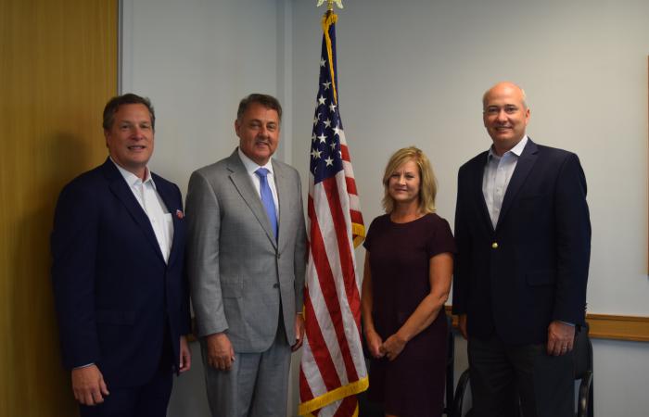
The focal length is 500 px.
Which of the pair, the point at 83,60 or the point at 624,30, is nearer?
the point at 83,60

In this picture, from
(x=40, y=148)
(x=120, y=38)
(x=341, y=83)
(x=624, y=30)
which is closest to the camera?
(x=40, y=148)

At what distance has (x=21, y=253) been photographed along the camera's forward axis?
71.1 inches

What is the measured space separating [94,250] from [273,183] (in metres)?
0.82

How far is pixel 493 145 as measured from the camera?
7.27 ft

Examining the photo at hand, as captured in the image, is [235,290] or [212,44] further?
[212,44]

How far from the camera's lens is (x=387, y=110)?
3.29 meters

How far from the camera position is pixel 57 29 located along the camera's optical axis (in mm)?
1938

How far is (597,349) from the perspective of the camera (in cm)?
275

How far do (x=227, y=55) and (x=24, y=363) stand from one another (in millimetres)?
2026

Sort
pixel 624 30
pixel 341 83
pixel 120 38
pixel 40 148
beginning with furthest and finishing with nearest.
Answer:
pixel 341 83
pixel 624 30
pixel 120 38
pixel 40 148

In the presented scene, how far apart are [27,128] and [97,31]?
0.57 meters

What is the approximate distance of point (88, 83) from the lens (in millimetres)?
2082

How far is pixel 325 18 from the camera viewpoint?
95.9 inches

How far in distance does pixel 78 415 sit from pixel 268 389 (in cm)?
77

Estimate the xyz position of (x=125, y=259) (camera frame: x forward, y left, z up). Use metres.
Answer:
(1.78, 0.71, -0.18)

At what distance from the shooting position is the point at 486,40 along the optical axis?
9.82 feet

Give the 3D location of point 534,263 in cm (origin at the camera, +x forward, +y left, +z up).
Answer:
(201, -85, -22)

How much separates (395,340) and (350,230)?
0.55 meters

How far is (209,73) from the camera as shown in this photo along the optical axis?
2.89 m

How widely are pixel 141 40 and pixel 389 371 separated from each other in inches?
77.0

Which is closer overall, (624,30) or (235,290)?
(235,290)

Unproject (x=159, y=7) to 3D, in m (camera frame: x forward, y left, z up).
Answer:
(2.54, 0.85, 1.02)
